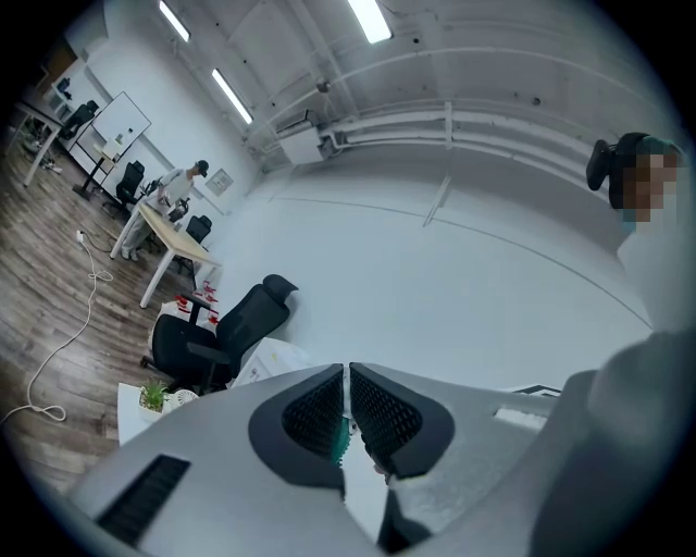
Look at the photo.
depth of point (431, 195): 1.30 m
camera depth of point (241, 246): 2.19 m
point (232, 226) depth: 2.88 m
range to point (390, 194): 1.50 m
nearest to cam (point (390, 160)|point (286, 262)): point (286, 262)
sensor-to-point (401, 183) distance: 1.53 m
